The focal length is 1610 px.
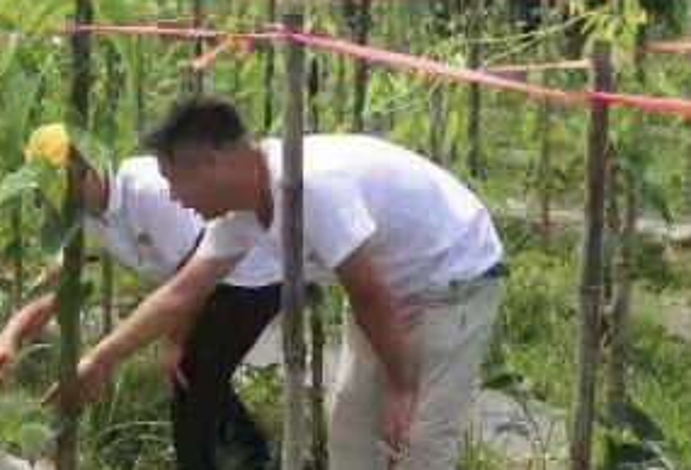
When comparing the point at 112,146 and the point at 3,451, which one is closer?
the point at 112,146

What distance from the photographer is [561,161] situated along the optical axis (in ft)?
28.7

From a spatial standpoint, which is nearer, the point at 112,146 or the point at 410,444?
the point at 112,146

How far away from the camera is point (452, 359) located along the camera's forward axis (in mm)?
3450

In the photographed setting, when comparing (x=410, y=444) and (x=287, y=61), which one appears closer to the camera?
(x=287, y=61)

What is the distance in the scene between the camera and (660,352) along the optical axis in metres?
5.91

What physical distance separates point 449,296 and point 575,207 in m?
5.63

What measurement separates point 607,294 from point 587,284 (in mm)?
3072

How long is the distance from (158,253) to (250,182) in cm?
91

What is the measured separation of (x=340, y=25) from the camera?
691cm

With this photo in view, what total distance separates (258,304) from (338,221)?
1125mm

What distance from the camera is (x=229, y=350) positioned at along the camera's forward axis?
13.9 feet

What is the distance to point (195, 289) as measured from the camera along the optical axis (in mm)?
3196

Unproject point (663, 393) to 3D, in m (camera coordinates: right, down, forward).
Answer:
(1.04, 0.52, 5.39)

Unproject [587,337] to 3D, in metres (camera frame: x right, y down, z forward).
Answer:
(0.31, 0.13, 2.07)

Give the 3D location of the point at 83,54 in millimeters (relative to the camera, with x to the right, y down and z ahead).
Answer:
(-439, -303, 2689)

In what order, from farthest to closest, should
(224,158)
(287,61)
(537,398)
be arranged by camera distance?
(537,398) → (224,158) → (287,61)

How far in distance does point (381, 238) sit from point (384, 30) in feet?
23.8

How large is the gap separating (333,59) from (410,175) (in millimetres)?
3559

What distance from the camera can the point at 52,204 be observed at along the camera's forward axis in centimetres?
265

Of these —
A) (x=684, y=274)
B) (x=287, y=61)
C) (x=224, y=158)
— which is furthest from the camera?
(x=684, y=274)

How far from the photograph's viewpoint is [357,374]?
351 centimetres

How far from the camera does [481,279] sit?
3.47m
